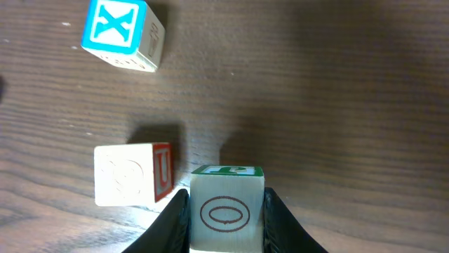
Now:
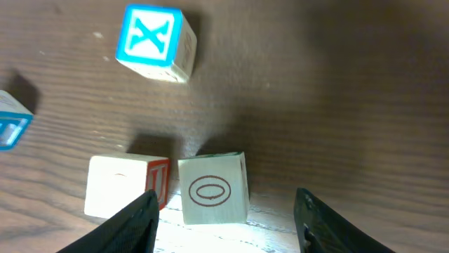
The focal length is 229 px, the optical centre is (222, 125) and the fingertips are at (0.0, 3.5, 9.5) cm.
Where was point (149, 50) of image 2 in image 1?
[114, 38]
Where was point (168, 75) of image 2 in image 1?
[135, 63]
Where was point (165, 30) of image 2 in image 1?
[130, 19]
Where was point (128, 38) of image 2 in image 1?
[93, 26]
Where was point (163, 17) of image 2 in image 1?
[127, 5]
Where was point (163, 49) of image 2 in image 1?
[128, 37]
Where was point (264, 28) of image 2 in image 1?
[229, 20]
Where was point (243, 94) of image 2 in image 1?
[209, 82]
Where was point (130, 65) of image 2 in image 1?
[97, 52]
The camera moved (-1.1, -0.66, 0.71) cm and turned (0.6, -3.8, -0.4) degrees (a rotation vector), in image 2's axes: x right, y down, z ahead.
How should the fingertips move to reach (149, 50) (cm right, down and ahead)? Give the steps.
In image 1: (114, 38)
Lens distortion: small
Without the rotation = (114, 38) rotated by (-0.6, 3.8, 0.4) degrees = (133, 42)
Disparity in x = 133 - 149 = -16 px
Pixels from centre = 133 - 222 = -89 px
Depth = (focal length * move right - pixels from centre * move ahead) / disparity = (229 * (-1.1) - (-89) * 0.71) / (-16) = (-251.9 - (-63.19)) / (-16) = -188.71 / (-16) = 11.8 cm
Right of the camera = (x - centre x) * depth / focal length = (149 - 222) * 11.8 / 229 = -3.8 cm
Down from the camera = (y - centre y) * depth / focal length = (50 - 125) * 11.8 / 229 = -3.9 cm
From the fingertips = (right, down, depth) - fingertips = (-3.8, -3.9, 11.8) - (0.0, 3.5, 9.5) = (-3.8, -7.4, 2.3) cm
Would the fingertips close on that exact spot? no
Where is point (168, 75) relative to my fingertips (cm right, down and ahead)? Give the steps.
In image 1: (135, 63)
Lens distortion: small, but the point shifts too little to triangulate reliably
Depth ≈ 12.3 cm
Right of the camera = (x - centre x) * depth / focal length = (168 - 222) * 12.3 / 229 = -2.9 cm
Down from the camera = (y - centre y) * depth / focal length = (75 - 125) * 12.3 / 229 = -2.7 cm
From the fingertips = (right, down, depth) - fingertips = (-2.9, -2.7, 12.3) - (0.0, 3.5, 9.5) = (-2.9, -6.2, 2.8) cm
Would the fingertips close on that exact spot? no
